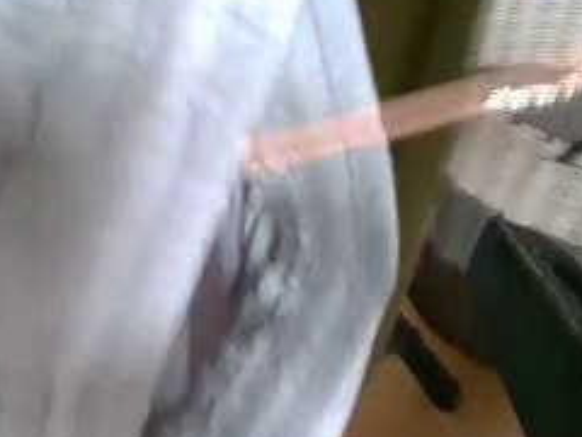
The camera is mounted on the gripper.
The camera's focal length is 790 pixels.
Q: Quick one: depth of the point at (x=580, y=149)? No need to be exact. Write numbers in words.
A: Eighty-nine centimetres.
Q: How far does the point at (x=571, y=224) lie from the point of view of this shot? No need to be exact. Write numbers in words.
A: Ninety-seven centimetres.
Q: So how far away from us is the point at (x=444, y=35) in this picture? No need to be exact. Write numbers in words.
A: Fifty-three centimetres.
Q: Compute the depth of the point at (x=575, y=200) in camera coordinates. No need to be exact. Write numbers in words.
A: Ninety-four centimetres.
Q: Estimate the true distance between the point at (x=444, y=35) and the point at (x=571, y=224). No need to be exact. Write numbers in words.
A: Fifty centimetres.
